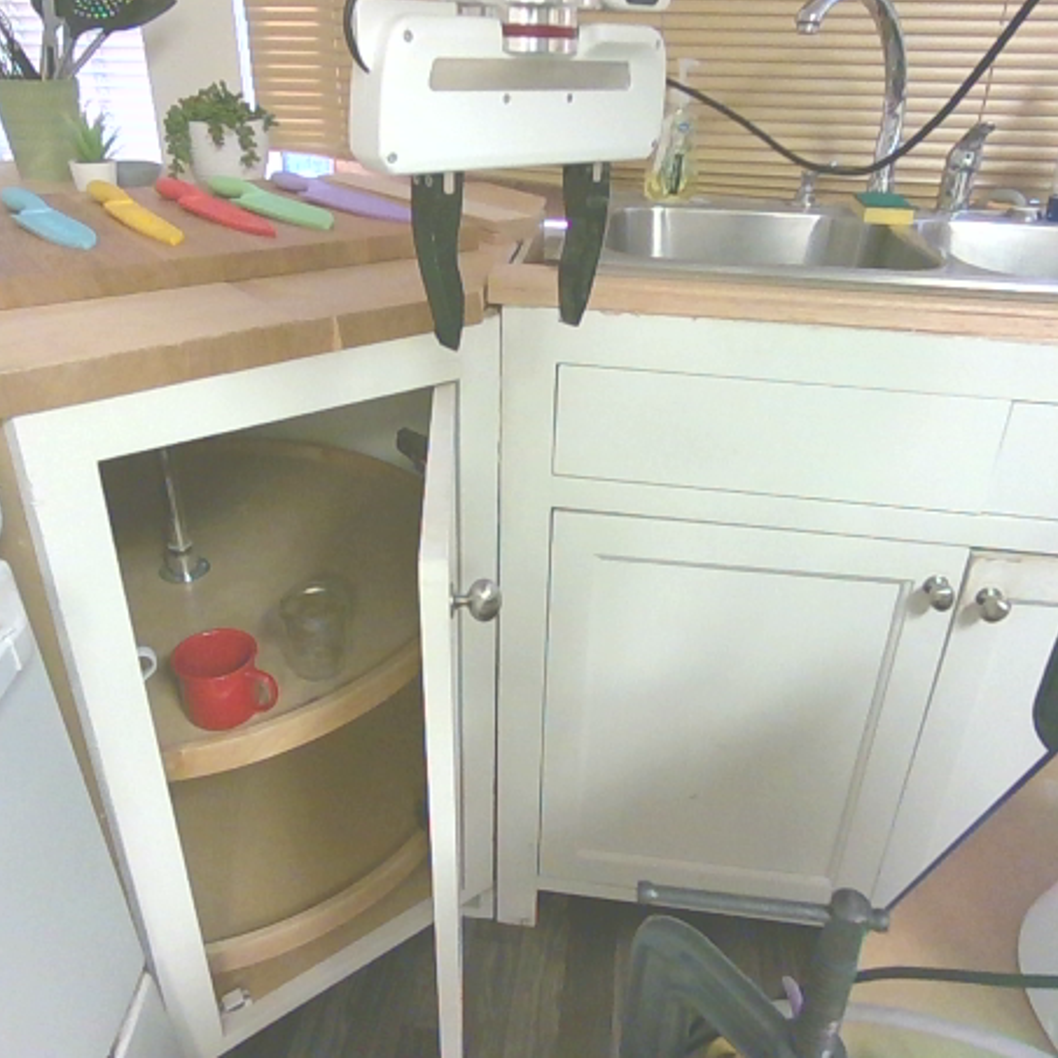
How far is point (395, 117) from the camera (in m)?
0.45
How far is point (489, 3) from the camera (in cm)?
44.9
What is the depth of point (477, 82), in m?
0.47
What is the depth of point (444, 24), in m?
0.44
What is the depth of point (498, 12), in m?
0.46
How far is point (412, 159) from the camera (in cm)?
46.0
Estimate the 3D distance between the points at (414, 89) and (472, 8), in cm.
6.4
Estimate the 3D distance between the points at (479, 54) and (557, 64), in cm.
5.2
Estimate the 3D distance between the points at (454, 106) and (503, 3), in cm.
5.3
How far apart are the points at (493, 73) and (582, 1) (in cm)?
5.6
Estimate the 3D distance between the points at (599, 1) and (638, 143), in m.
0.10
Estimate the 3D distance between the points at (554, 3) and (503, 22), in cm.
2.9
